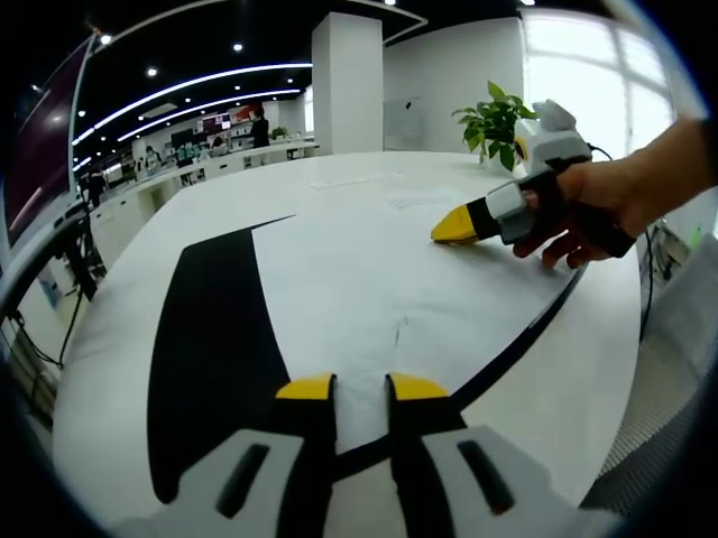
[INFO] depth of pixel (489, 99): 188.6 centimetres
[INFO] pixel (206, 396)/pixel (389, 107) closer to camera: pixel (206, 396)
[INFO] pixel (497, 232) to pixel (318, 238) straight line: 18.7 centimetres
